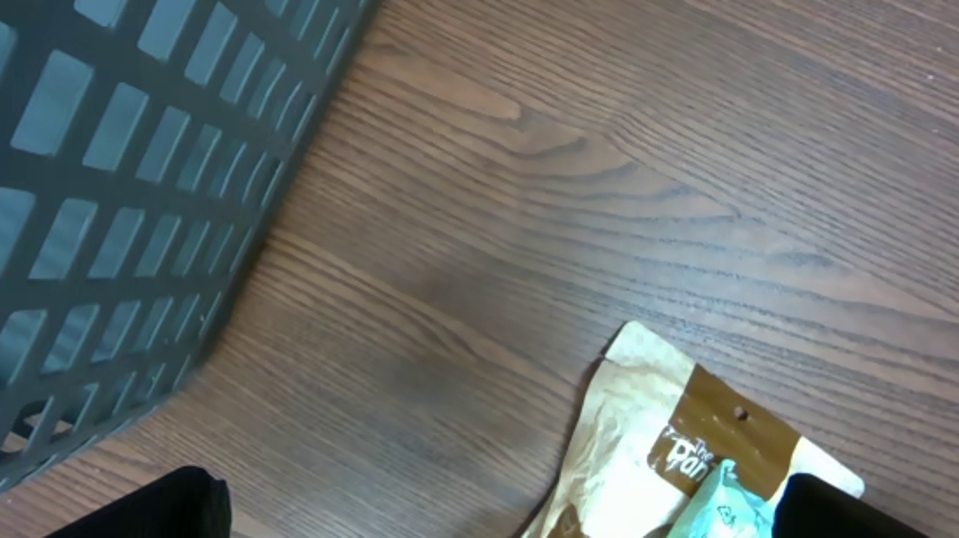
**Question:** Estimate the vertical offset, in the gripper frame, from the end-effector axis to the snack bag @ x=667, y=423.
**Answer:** 123 mm down.

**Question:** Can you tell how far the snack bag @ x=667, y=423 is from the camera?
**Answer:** 309 mm.

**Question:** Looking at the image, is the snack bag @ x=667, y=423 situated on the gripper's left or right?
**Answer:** Right.

